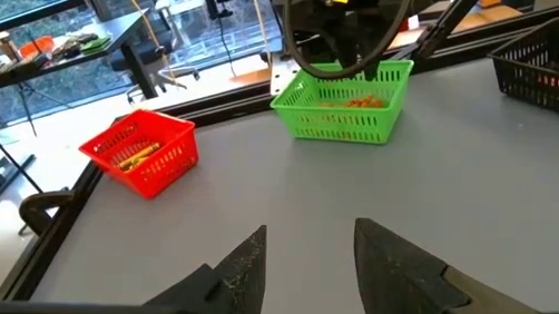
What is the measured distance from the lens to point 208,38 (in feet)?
10.450

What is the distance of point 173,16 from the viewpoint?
304.8 centimetres

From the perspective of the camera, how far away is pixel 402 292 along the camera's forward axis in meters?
0.071

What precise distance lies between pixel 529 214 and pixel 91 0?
3.375 m

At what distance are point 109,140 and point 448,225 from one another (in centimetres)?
47.2

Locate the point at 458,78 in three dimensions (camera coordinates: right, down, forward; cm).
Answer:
(24.5, -10.7, 50.5)

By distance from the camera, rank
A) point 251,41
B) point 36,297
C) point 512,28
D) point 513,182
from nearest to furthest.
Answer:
1. point 513,182
2. point 36,297
3. point 512,28
4. point 251,41

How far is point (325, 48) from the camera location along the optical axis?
525 millimetres

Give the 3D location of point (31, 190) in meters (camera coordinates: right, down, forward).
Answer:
(-1.708, 0.234, 2.405)

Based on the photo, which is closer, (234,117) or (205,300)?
(205,300)

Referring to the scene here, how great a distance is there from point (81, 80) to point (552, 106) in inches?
140.29

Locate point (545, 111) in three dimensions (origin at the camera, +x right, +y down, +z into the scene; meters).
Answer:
(0.293, -0.049, 0.405)

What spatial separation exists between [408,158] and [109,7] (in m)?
3.204

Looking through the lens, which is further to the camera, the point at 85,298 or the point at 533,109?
the point at 533,109

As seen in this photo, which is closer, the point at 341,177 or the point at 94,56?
the point at 341,177

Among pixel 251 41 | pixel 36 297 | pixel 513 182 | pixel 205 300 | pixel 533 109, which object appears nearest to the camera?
pixel 205 300

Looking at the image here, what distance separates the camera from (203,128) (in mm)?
579

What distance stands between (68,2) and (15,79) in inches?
60.05

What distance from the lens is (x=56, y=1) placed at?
289.6 cm

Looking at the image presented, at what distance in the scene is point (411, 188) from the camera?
362 mm

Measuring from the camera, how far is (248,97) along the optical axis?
0.611m

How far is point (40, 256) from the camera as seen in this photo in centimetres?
40.1

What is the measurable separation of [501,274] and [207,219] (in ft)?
0.923
